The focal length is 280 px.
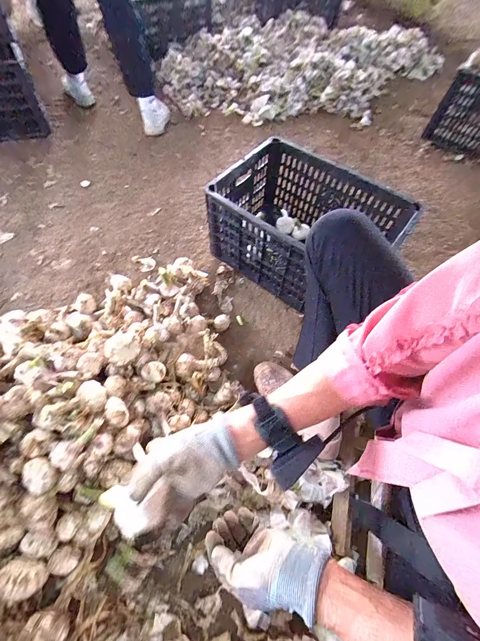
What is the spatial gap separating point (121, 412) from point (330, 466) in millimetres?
423

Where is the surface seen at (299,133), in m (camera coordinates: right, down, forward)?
(0.303, -0.961, 1.418)

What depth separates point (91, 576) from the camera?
469 mm

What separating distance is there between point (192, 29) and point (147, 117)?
0.861m

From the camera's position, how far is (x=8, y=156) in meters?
1.036

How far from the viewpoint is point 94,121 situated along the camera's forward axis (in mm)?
1276

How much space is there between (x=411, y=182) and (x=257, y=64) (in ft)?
3.723

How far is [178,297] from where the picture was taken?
697mm

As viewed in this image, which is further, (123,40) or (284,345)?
(123,40)

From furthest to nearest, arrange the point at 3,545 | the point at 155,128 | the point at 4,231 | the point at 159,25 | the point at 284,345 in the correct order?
the point at 159,25
the point at 155,128
the point at 4,231
the point at 284,345
the point at 3,545

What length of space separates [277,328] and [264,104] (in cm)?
127.4

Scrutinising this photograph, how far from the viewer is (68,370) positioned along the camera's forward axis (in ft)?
1.744

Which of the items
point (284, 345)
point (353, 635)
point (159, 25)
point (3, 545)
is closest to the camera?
point (353, 635)

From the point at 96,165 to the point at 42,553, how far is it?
1206 mm

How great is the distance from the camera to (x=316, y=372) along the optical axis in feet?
1.079

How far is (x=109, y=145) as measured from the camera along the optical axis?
119.6 cm

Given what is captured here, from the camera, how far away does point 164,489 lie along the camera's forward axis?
1.086 feet

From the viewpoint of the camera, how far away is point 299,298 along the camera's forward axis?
0.724m

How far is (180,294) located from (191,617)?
2.071ft

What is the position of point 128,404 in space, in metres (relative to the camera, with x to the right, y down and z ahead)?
(-0.222, 0.168, 0.552)

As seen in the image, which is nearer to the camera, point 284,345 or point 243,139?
point 284,345

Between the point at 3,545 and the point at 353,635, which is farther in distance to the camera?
the point at 3,545

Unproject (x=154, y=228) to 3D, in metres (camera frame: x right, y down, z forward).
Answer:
(-0.282, -0.305, 0.914)
